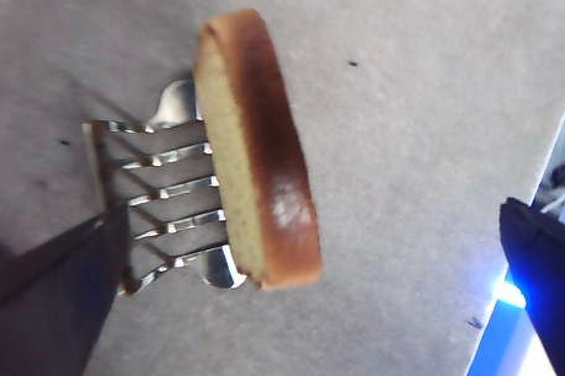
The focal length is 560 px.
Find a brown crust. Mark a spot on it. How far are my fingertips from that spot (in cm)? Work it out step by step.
Where the fingertips would meet: pixel (315, 219), depth ≈ 13.3 cm
Brown crust: pixel (286, 209), depth ≈ 17.6 cm
Forward = object depth − fingertip depth = 17.6 − 13.3 = 4.3 cm
Right of the fingertips ≈ -0.9 cm
Down from the fingertips ≈ 0.6 cm
Straight-line distance = √(forward² + right² + down²) = √(4.3² + (-0.9)² + 0.6²) = 4.4 cm
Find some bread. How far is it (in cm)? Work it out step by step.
Pixel: (259, 157)
Opposite edges: (227, 14), (284, 285)
Span in the image = √((284 − 227)² + (285 − 14)²) = 277 px
True span ≈ 9.4 cm
Depth = focal length × true span ÷ span in the image = 560 × 9.4 ÷ 277 = 19.0 cm
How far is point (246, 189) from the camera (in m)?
0.188
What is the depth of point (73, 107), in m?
0.307
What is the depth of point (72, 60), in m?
0.309
